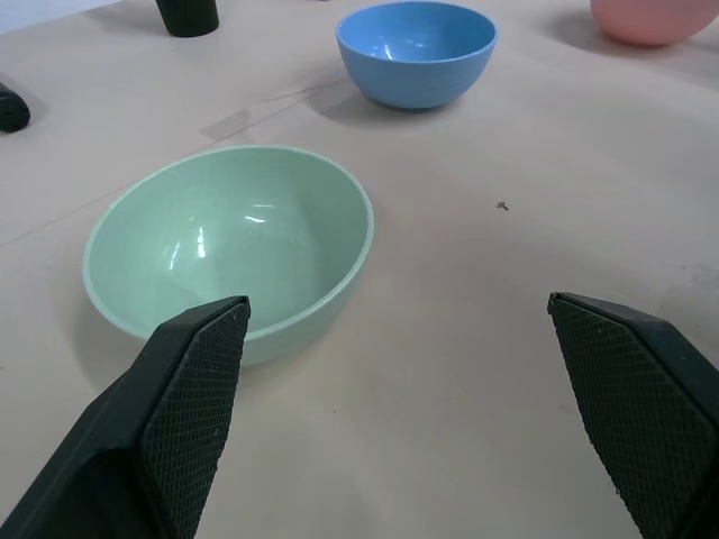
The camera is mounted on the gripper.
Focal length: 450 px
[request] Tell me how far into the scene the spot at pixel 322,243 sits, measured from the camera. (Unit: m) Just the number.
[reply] 0.259
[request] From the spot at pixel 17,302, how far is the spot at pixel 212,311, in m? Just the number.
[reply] 0.241
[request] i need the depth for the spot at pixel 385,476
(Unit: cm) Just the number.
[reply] 18.4
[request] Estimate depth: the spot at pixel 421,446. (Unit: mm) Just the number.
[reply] 193
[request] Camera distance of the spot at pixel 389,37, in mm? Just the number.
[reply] 422
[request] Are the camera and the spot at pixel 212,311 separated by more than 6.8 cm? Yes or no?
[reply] yes
